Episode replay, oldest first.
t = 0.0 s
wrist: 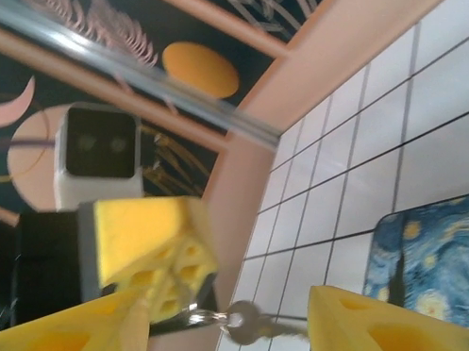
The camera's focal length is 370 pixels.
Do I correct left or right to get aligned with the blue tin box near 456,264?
Right.
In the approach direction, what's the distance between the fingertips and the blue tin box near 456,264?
0.089 meters.
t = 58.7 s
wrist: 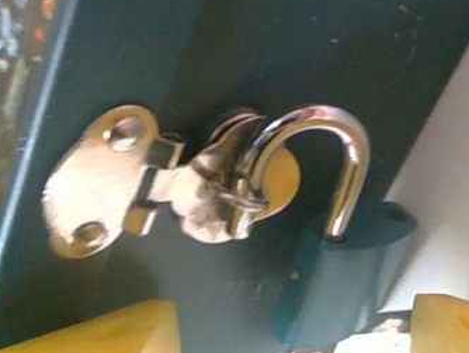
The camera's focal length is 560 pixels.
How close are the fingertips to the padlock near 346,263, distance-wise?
0.015 meters.
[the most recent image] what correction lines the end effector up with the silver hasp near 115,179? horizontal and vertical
Left by 0.024 meters / up by 0.034 meters.
